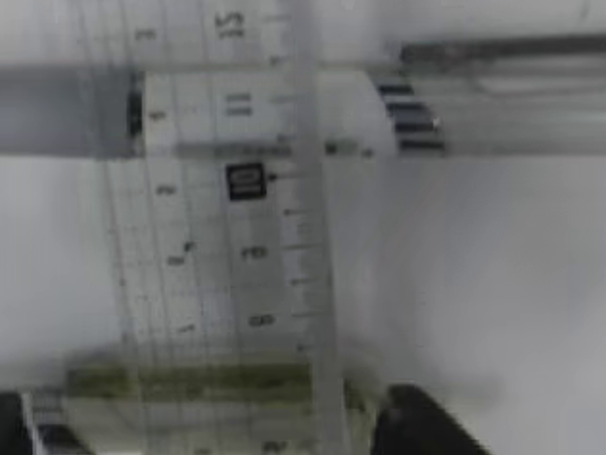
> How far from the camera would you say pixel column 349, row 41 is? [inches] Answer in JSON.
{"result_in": 5.1}
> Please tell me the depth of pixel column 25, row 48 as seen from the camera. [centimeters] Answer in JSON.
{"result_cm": 12.7}
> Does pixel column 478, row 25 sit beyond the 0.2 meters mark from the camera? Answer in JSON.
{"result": false}
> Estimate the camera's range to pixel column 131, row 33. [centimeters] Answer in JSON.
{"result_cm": 12.0}
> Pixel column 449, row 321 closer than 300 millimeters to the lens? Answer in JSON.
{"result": true}
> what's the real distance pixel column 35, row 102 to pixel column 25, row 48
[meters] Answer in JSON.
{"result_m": 0.010}
